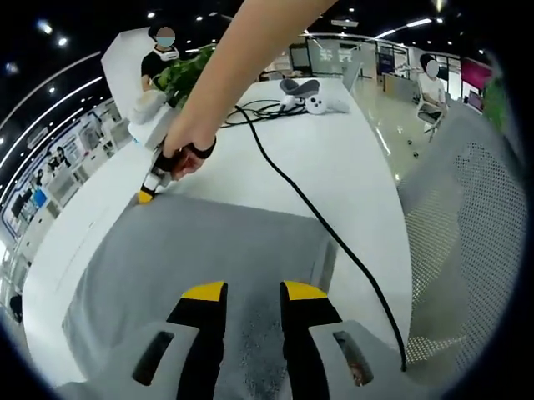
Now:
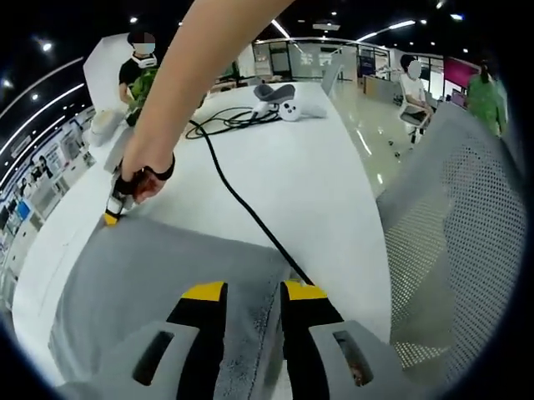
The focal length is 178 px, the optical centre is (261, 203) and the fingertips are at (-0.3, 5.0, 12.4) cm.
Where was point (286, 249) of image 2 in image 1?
[326, 220]
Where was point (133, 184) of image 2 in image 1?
[173, 161]
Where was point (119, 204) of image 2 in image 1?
[158, 180]
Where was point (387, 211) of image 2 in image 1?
[404, 200]
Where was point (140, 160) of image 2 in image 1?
[186, 136]
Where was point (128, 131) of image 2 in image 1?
[172, 111]
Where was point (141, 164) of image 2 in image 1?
[186, 141]
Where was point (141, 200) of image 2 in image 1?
[180, 176]
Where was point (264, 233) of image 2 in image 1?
[306, 206]
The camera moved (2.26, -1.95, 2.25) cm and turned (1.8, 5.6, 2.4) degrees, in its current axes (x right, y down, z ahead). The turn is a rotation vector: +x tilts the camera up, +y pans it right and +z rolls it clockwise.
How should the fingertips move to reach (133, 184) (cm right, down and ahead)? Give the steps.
Match in image 1: (173, 161)
Lens distortion: too large to triangulate
Depth ≈ 20.9 cm
Right of the camera ≈ -18.9 cm
Down from the camera ≈ -2.7 cm
Offset = (right, down, depth) - fingertips = (-18.9, -2.7, 20.9) - (-0.3, 5.0, 12.4) = (-18.6, -7.7, 8.5) cm
Between the fingers? no
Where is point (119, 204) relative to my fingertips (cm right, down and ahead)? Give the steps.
Match in image 1: (158, 180)
Lens distortion: too large to triangulate
Depth ≈ 20.0 cm
Right of the camera ≈ -21.0 cm
Down from the camera ≈ 0.2 cm
Offset = (right, down, depth) - fingertips = (-21.0, 0.2, 20.0) - (-0.3, 5.0, 12.4) = (-20.7, -4.8, 7.6) cm
Between the fingers? no
